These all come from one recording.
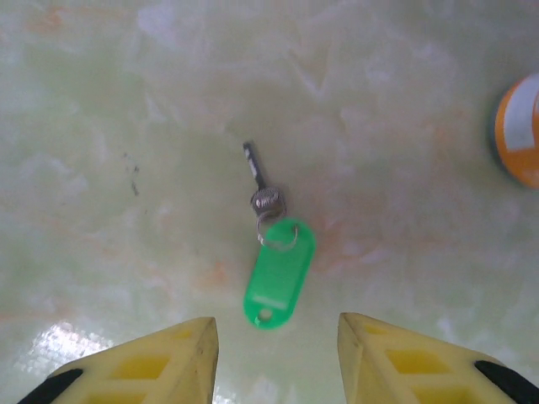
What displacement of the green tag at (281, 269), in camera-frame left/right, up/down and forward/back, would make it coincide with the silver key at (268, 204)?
6 millimeters left; 27 millimeters up; 2 millimeters forward

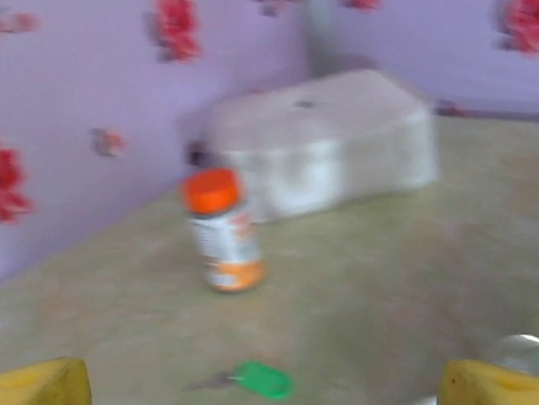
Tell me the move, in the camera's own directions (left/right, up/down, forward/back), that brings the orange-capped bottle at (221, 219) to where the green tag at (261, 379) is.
35 millimeters right; 115 millimeters down; 66 millimeters back

